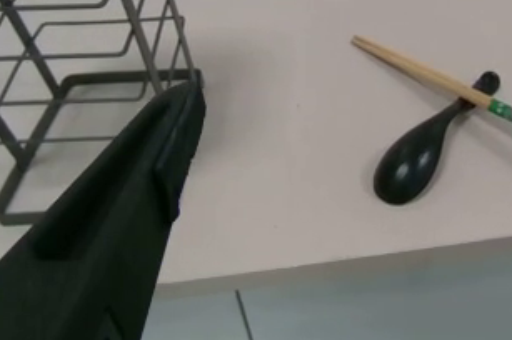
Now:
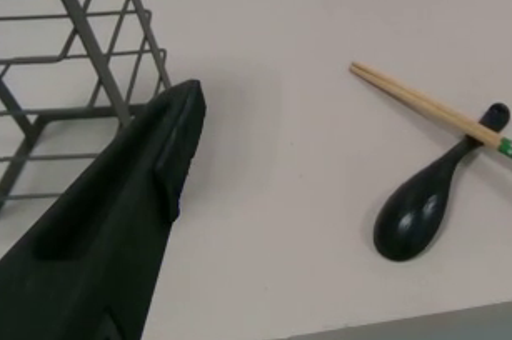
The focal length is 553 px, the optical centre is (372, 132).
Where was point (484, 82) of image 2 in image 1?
[477, 51]
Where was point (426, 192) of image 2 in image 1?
[420, 146]
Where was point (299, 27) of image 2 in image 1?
[304, 5]
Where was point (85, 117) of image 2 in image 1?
[107, 82]
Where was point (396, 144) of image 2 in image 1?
[394, 106]
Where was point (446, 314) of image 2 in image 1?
[438, 248]
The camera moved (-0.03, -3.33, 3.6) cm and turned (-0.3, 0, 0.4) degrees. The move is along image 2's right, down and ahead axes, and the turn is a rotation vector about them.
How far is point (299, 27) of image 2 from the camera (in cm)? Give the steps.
Same point in image 1: (304, 5)
Lens distortion: small
With the camera's turn undone = (304, 5) rotated by (0.3, 0, -0.4) degrees = (303, 2)
Parallax in y = 2 - 27 = -25 px
Pixels from centre = 2 - 132 = -130 px
Depth = (focal length × move down - pixels from centre × move ahead) / parallax = (553 × (-3.33) - (-130) × 3.6) / (-25) = (-1841.49 - (-468)) / (-25) = -1373.49 / (-25) = 54.9 cm
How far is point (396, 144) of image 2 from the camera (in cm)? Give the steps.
Same point in image 1: (394, 106)
Lens distortion: small
With the camera's turn undone = (394, 106) rotated by (0.3, 0, -0.4) degrees = (394, 103)
Parallax in y = 103 - 144 = -41 px
Pixels from centre = 103 - 132 = -29 px
Depth = (focal length × move down - pixels from centre × move ahead) / parallax = (553 × (-3.33) - (-29) × 3.6) / (-41) = (-1841.49 - (-104.4)) / (-41) = -1737.09 / (-41) = 42.4 cm
